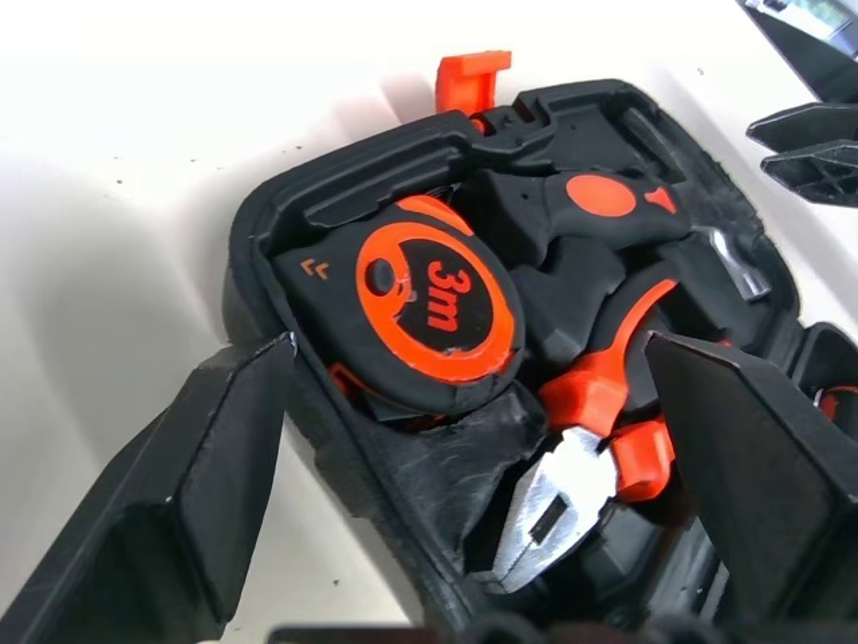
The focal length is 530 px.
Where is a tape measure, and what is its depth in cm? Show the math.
Position in the image: (404, 301)
Edges: (368, 220), (456, 413)
Size in pixels = sqrt((456 - 368)**2 + (413 - 220)**2) = 212 px
Actual size ~ 5.3 cm
Distance from the camera = focal length * actual size / size in pixels = 530 * 5.3 / 212 = 13.2 cm
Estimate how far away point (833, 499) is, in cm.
5.9
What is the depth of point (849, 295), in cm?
33.4
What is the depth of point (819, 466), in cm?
6.1
